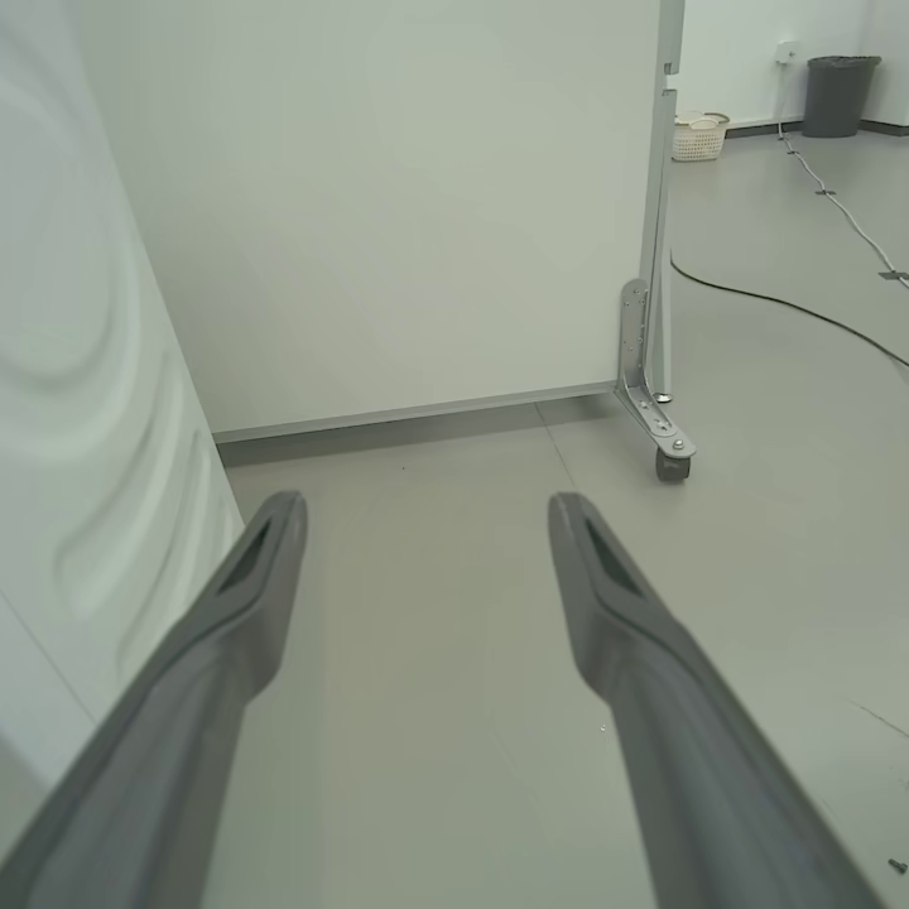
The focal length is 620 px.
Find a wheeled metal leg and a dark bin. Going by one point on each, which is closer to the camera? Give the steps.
Wheeled metal leg: pixel (674, 446), depth ≈ 84.9 cm
Dark bin: pixel (837, 73), depth ≈ 252.8 cm
Compare the depths: 84.9 < 252.8
Closer to the camera: wheeled metal leg
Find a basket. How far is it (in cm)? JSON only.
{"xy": [697, 134], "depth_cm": 250.2}
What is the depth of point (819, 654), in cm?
62.8
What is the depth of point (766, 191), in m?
2.06
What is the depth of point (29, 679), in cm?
33.0
